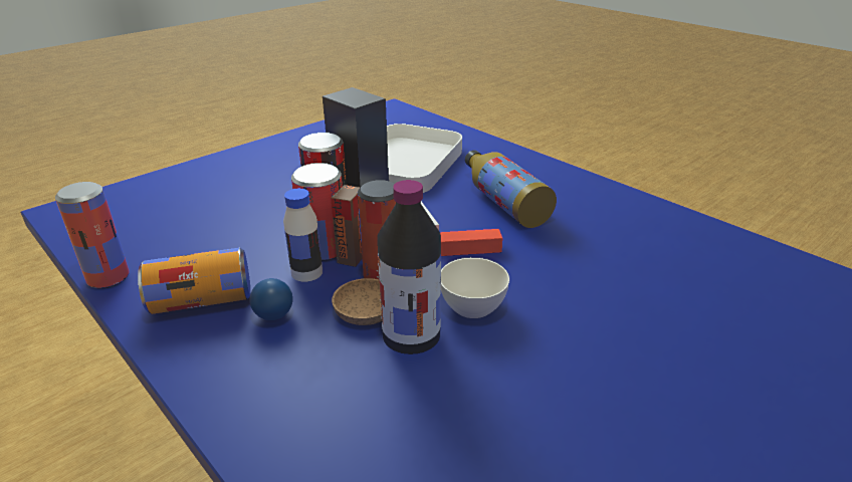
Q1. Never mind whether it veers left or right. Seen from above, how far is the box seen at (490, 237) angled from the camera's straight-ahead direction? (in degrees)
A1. 84 deg

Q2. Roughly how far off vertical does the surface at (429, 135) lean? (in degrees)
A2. 0 deg

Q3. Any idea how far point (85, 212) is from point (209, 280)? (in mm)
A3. 174 mm

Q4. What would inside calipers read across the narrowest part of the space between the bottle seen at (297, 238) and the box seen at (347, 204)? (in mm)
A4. 23 mm

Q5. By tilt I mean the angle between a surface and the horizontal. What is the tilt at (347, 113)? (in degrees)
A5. 90 deg

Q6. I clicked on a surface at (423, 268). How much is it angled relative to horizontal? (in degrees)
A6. 90 deg

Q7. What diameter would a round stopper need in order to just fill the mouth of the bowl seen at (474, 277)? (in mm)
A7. 83 mm

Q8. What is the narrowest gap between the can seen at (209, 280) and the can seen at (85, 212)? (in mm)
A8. 58 mm

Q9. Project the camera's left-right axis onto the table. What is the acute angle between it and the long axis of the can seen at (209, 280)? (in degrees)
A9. 15 deg

